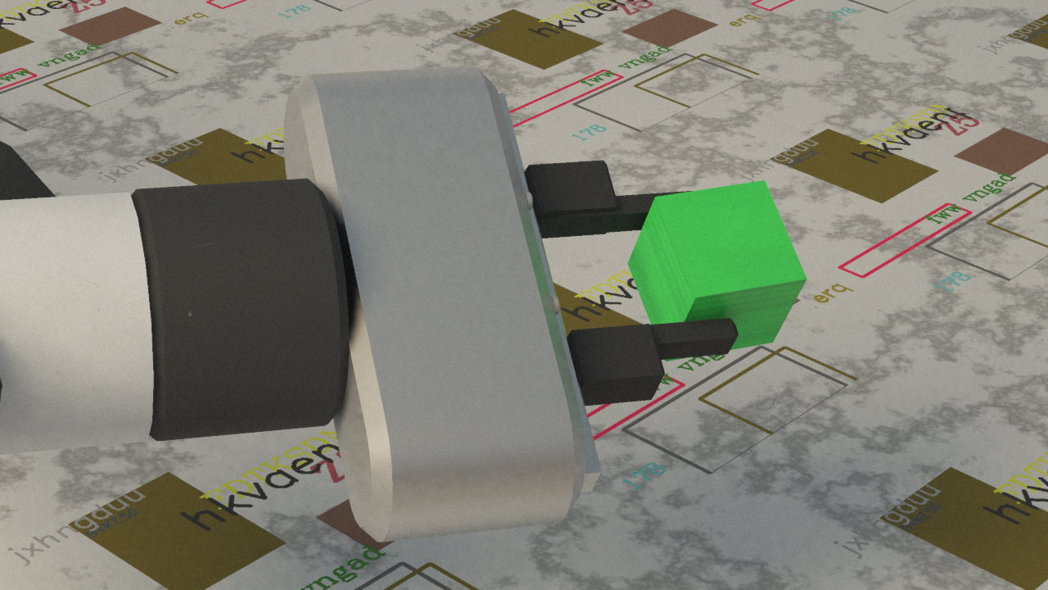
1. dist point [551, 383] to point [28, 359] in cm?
13
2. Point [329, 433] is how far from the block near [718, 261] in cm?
25
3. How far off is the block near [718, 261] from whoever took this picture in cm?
65
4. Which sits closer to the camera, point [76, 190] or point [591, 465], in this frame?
point [591, 465]
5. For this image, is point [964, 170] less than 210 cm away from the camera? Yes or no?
yes
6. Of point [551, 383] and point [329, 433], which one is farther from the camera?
point [329, 433]
